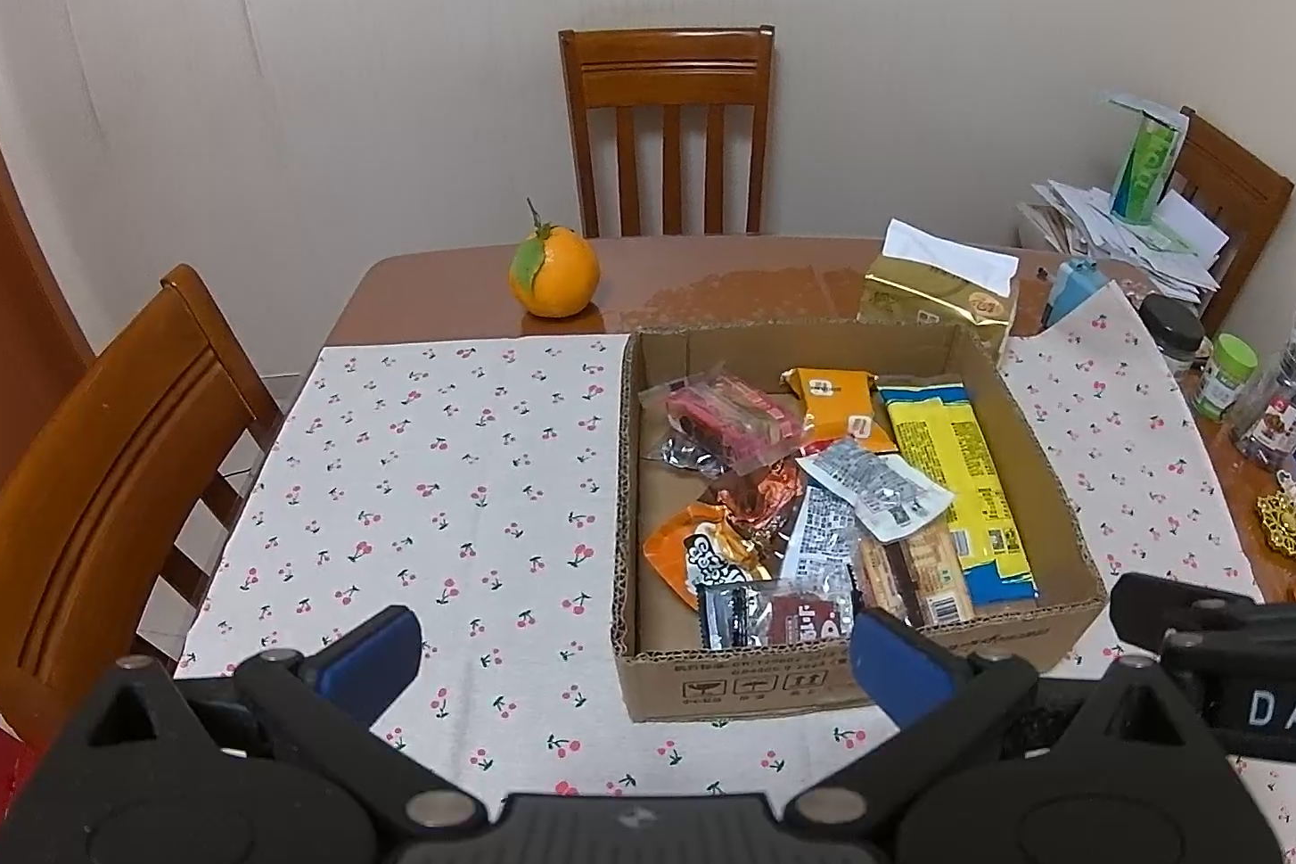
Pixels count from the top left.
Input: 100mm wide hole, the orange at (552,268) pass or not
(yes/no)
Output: yes
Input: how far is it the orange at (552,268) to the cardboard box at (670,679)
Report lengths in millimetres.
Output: 372
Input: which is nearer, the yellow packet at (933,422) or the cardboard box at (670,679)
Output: cardboard box
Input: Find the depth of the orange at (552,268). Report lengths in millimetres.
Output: 542
